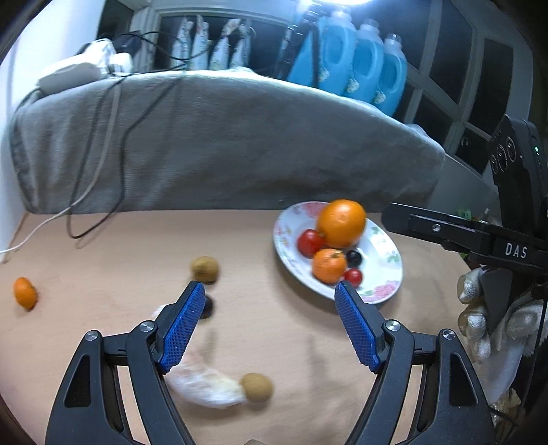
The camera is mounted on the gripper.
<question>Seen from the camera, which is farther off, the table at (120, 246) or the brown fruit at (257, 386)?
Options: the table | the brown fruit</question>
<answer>the table</answer>
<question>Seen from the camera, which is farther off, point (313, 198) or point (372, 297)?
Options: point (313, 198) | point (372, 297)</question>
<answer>point (313, 198)</answer>
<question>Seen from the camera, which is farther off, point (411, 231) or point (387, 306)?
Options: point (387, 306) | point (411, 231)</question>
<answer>point (387, 306)</answer>
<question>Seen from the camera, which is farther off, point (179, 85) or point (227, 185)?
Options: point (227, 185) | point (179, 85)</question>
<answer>point (227, 185)</answer>
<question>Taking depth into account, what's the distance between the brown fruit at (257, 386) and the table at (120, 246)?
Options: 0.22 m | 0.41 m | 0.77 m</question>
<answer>0.22 m</answer>
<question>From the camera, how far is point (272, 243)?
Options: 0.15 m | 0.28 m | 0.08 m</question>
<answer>0.28 m</answer>
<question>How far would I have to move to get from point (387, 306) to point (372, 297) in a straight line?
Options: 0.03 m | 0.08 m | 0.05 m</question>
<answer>0.05 m</answer>
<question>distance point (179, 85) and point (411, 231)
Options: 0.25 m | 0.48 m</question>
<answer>0.25 m</answer>
